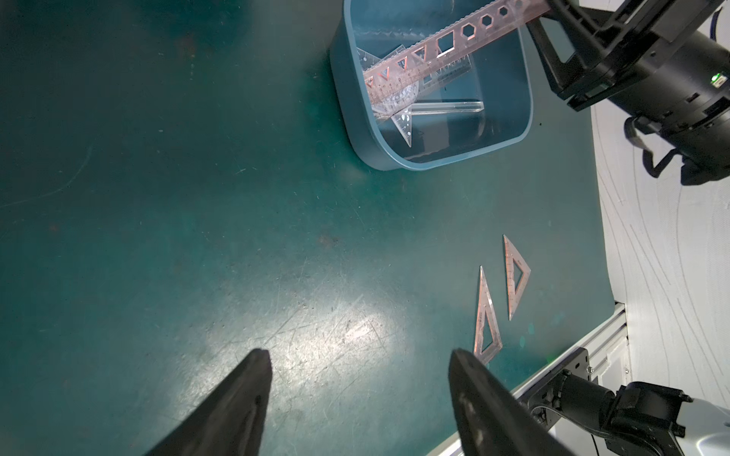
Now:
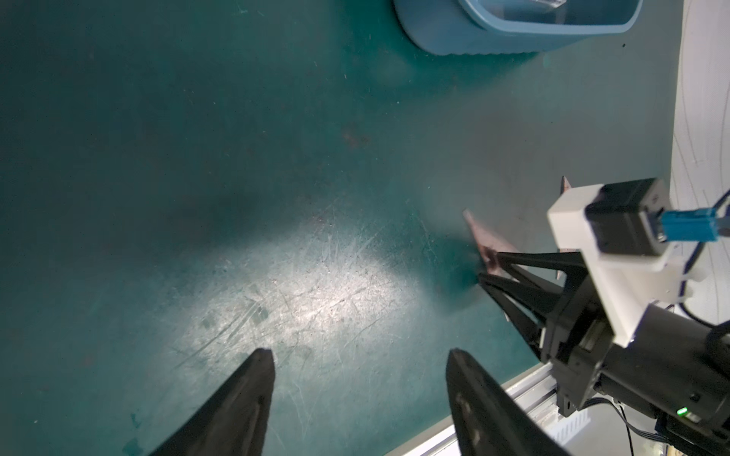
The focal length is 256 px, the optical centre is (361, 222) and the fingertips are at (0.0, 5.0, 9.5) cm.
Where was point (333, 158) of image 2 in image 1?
[312, 257]
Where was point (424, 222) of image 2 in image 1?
[389, 294]
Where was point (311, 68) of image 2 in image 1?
[292, 197]
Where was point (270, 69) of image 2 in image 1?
[262, 204]
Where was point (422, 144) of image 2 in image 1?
[381, 235]
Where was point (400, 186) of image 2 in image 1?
[366, 269]
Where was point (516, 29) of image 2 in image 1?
[436, 165]
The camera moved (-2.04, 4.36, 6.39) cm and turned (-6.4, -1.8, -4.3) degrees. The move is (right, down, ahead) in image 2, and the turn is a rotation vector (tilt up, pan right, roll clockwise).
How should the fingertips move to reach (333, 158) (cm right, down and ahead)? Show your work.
Same point in image 1: (312, 257)
Lens distortion: small, but non-square pixels can throw off triangulation
Estimated depth ≈ 18.2 cm
Right of the camera ≈ -2.0 cm
Down from the camera ≈ -4.2 cm
From the fingertips = (right, down, depth) − fingertips = (-2.0, -4.2, 18.2) − (0.0, 5.0, 9.5) = (-2.0, -9.2, 8.7) cm
Between the fingers? no
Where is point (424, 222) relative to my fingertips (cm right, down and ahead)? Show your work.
Same point in image 1: (389, 294)
Lens distortion: small, but non-square pixels can throw off triangulation
Estimated depth ≈ 22.2 cm
Right of the camera = (x − centre x) × depth / focal length = (424 − 361) × 22.2 / 256 = 5.5 cm
Down from the camera = (y − centre y) × depth / focal length = (222 − 222) × 22.2 / 256 = 0.0 cm
From the fingertips = (right, down, depth) − fingertips = (5.5, 0.0, 22.2) − (0.0, 5.0, 9.5) = (5.5, -5.0, 12.7) cm
Between the fingers? no
